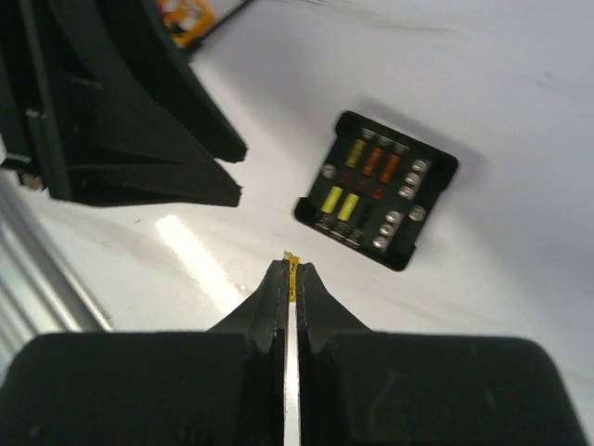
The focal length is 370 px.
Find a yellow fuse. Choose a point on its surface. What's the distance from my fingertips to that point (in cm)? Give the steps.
Where the fingertips would meet: pixel (285, 269), depth ≈ 14.9 cm
Yellow fuse: pixel (351, 200), depth ≈ 24.7 cm
Forward = object depth - fingertip depth = 24.7 - 14.9 = 9.8 cm
Right of the fingertips ≈ 4.1 cm
Down from the fingertips ≈ -3.5 cm
Total distance = √(forward² + right² + down²) = √(9.8² + 4.1² + (-3.5)²) = 11.2 cm
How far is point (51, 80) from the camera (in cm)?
11.7
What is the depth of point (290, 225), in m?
0.29
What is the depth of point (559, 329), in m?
0.25
